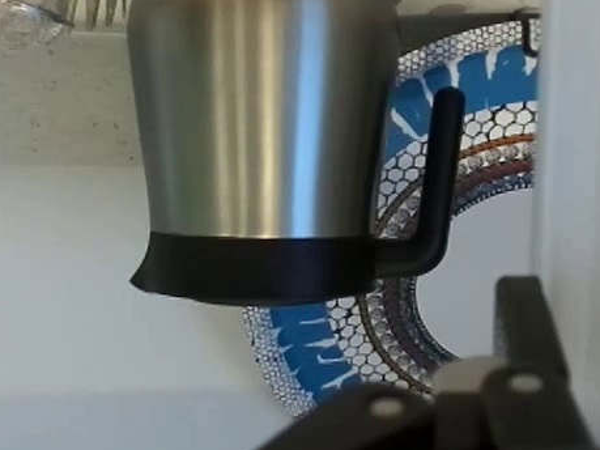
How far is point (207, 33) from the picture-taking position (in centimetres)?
50.0

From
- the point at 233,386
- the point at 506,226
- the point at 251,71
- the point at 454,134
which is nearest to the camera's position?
the point at 251,71

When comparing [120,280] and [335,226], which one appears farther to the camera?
[120,280]

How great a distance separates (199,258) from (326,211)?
0.071 metres

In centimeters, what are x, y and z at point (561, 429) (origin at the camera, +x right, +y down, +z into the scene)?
(3.1, 2.4, 11.1)

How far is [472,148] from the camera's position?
651 mm

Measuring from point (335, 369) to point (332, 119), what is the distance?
27.3 centimetres

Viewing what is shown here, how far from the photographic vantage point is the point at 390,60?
54.8 cm

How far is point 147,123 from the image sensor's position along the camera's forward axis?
21.18 inches

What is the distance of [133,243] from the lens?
2.465 feet

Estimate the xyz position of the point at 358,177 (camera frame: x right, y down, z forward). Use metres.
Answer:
(0.033, -0.027, 0.532)

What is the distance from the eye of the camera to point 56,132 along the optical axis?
739 mm

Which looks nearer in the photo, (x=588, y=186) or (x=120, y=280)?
(x=588, y=186)

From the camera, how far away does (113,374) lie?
760mm

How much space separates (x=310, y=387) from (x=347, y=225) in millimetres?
242

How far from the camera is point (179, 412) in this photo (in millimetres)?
766

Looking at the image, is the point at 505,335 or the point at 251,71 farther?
the point at 251,71

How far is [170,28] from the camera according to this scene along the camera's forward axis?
50.9 cm

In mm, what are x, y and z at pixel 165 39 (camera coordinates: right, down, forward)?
(-69, -97, 513)

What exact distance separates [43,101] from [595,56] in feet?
2.056

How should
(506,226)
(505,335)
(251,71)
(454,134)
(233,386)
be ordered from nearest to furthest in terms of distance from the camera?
(505,335) < (251,71) < (454,134) < (506,226) < (233,386)

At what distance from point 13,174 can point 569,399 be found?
0.668 meters
